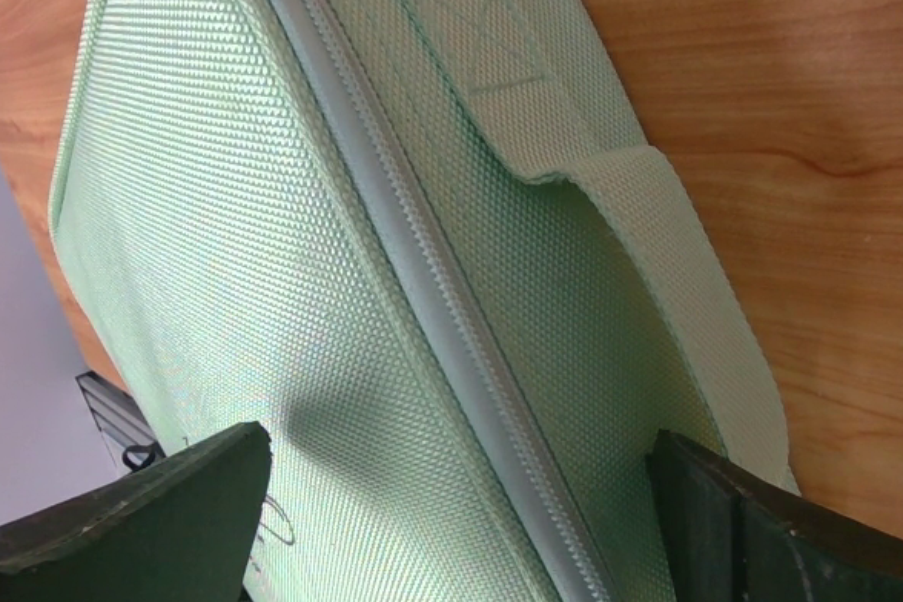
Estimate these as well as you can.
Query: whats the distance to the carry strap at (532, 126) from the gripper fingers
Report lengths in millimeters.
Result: My estimate: 69 millimeters.
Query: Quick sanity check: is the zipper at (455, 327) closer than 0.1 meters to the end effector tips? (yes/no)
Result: Yes.
